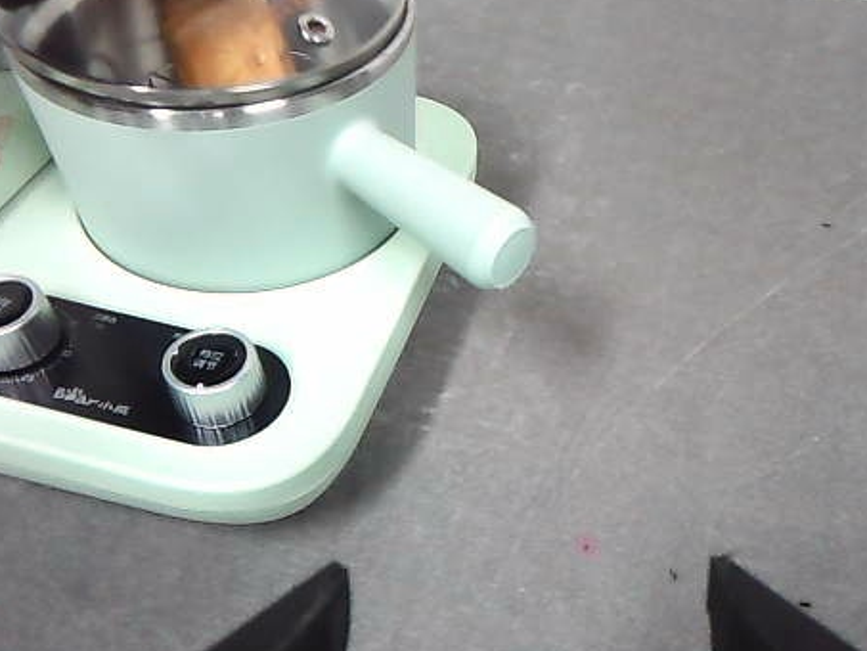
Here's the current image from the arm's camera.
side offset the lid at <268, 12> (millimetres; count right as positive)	-103
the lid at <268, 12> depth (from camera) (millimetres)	348
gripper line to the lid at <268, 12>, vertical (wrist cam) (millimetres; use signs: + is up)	+84
